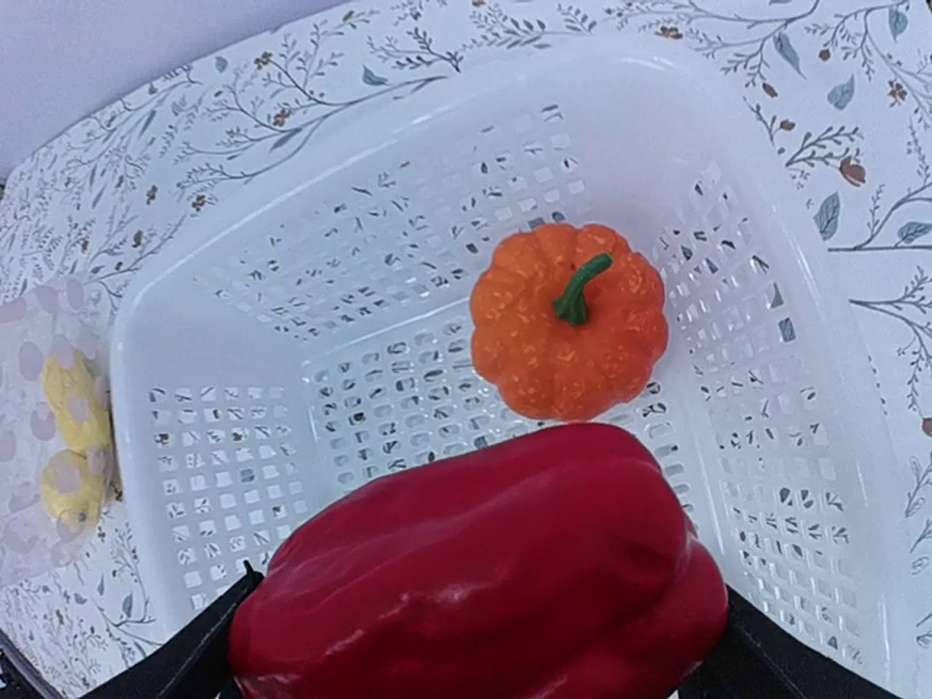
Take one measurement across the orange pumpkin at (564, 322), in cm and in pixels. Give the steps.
Real size ≈ 7.0 cm
Edge pixels: (475, 322), (664, 322)
Apparent size = 664 − 475 = 189 px
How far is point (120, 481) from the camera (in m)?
0.33
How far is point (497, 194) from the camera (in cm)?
18.2
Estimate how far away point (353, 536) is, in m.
0.07
